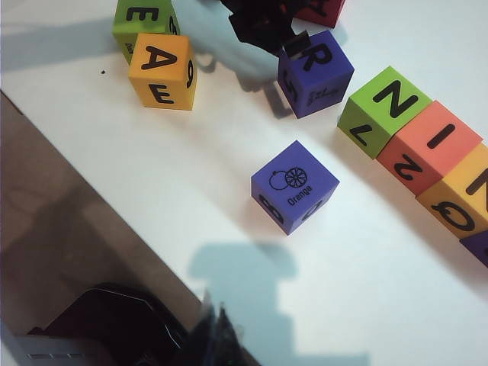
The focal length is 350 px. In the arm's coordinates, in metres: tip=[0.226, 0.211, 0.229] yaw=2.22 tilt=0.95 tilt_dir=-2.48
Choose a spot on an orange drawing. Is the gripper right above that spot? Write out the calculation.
Orange drawing: at (293, 183)
Spot straight below the gripper: (243, 324)
Error right in the image ≈ 0.039 m
Error up in the image ≈ 0.106 m
Image right, in the arm's axes = (cos(yaw), sin(yaw)) = (cos(2.22), sin(2.22)) = (-0.605, 0.797)
Image up, in the arm's axes = (-sin(yaw), cos(yaw)) = (-0.797, -0.605)
Move = error right * image right + error up * image up = 0.039 * (-0.605, 0.797) + 0.106 * (-0.797, -0.605) = (-0.108, -0.033) m
Target = tip + move = (0.226, 0.211) + (-0.108, -0.033) = (0.118, 0.178) m
Distance to move = sqrt((-0.108)^2 + (-0.033)^2) = 0.113 m
Lined up (within 0.02 m)? 0.113 >= 0.02, so no
